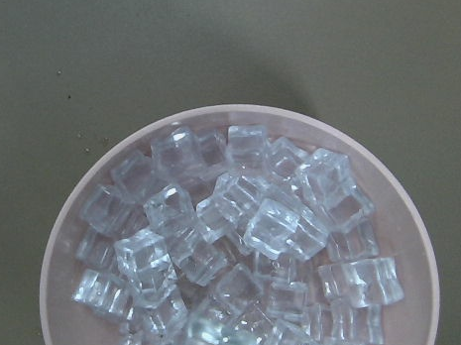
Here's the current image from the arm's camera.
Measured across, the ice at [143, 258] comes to 2.7 cm.
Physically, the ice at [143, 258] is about 4.4 cm in length.
